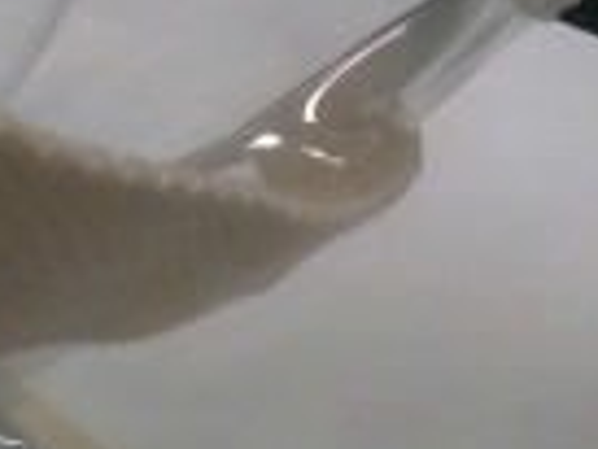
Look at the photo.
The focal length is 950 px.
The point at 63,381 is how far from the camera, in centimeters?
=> 22.2 cm
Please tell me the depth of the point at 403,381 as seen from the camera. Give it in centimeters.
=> 26.9 cm
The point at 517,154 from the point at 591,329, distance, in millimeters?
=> 120 mm
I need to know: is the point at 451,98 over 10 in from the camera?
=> Yes
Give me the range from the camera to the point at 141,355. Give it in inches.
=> 9.5 in
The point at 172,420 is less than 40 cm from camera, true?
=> Yes
